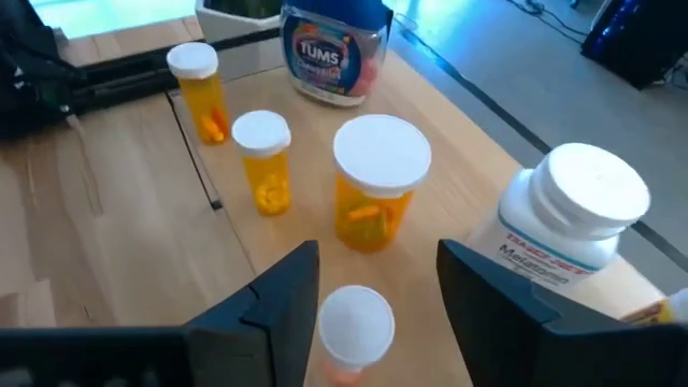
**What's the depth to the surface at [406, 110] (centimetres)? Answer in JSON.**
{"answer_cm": 27.9}

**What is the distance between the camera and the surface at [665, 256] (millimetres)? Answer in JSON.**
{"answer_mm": 1402}

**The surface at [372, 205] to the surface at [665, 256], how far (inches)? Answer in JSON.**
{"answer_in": 70.5}

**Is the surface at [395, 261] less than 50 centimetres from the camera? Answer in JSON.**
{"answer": true}

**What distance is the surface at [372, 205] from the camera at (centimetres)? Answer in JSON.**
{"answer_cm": 16.1}

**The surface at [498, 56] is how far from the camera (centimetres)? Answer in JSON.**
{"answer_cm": 217.6}

